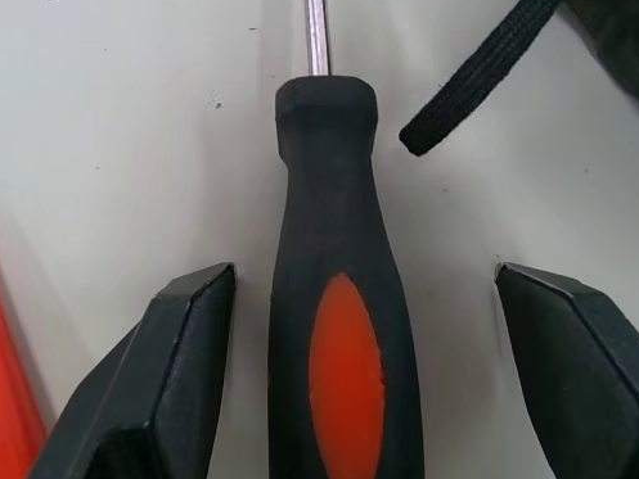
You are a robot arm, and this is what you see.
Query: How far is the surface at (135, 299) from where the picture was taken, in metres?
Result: 0.100
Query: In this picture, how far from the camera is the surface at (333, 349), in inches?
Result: 3.0
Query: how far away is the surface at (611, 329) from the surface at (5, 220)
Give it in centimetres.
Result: 11.4
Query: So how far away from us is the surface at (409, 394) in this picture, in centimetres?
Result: 7.6
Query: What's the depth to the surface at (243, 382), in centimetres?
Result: 9.3
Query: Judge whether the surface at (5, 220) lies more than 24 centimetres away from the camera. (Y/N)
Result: N
